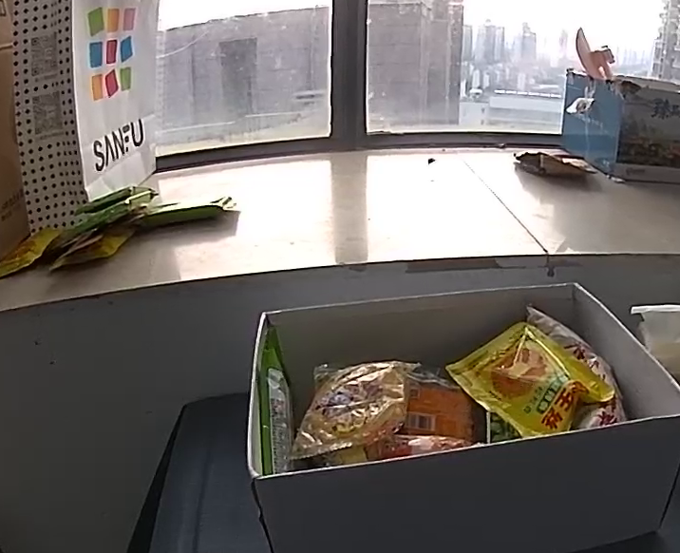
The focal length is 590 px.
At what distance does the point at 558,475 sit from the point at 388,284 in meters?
0.273

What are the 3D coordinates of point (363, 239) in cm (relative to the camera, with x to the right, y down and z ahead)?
(2.3, -3.8, 61.3)

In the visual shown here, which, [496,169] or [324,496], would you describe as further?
[496,169]

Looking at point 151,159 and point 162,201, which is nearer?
point 162,201

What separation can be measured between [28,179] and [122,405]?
1.250ft

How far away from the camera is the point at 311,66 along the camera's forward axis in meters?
1.030

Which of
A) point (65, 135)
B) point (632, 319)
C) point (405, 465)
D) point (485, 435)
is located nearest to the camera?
point (405, 465)

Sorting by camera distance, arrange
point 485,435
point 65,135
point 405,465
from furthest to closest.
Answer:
point 65,135, point 485,435, point 405,465

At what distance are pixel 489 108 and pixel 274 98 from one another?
0.402m

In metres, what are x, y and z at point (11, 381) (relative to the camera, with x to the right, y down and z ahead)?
(-0.380, 0.093, 0.583)

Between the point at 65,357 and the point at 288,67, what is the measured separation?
67.0 centimetres

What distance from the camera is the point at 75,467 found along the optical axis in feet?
2.061

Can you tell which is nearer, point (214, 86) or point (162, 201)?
point (162, 201)

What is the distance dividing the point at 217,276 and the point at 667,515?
0.453m

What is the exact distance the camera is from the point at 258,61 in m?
1.027

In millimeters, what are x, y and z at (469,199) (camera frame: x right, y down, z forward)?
(162, -101, 734)

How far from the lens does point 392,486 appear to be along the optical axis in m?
0.319

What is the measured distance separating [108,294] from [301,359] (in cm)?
21.3

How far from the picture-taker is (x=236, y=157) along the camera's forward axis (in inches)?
42.15

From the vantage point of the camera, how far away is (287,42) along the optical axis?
1012 mm

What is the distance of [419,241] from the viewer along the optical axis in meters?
0.597

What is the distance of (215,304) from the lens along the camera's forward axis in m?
0.562

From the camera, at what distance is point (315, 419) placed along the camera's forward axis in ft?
1.362
